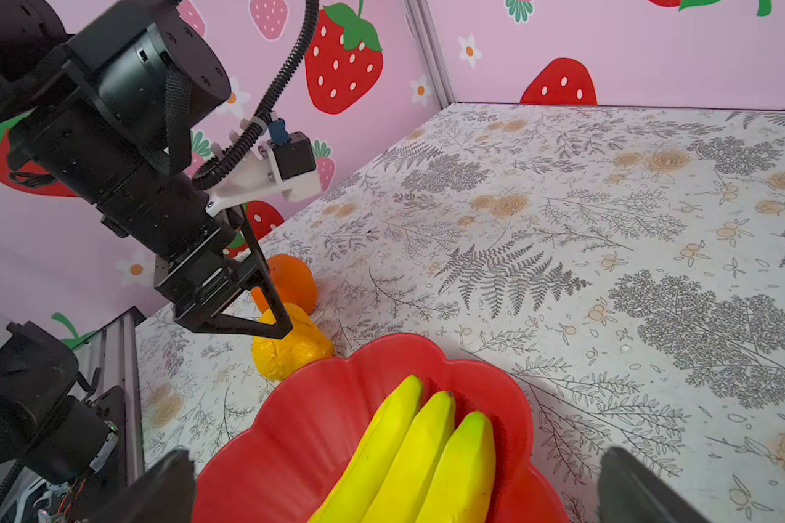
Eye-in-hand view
To bring the tool in line with the red scalloped fruit bowl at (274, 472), nudge it left.
To bring the tool in line with the orange at (294, 282), nudge it left.
The forward distance from the fingertips along the gripper's axis to the orange at (294, 282) is 34.1 centimetres.
